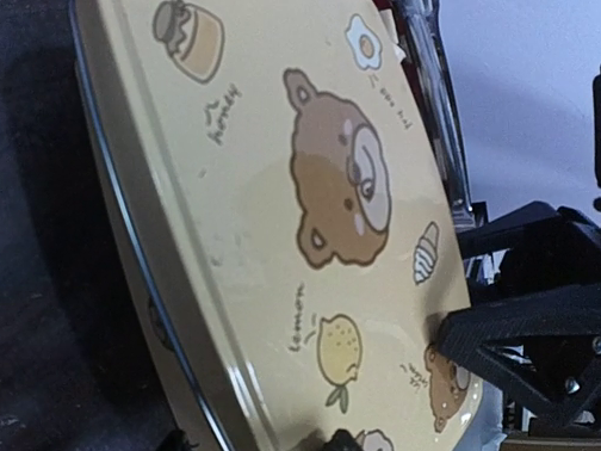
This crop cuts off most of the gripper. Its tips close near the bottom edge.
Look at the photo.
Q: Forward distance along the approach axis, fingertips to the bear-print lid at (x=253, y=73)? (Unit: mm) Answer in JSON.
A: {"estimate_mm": 36}
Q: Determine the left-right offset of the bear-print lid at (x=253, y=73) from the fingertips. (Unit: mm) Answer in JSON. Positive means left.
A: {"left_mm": 2}
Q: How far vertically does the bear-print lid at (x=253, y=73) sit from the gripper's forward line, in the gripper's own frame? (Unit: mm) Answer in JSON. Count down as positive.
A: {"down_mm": -86}
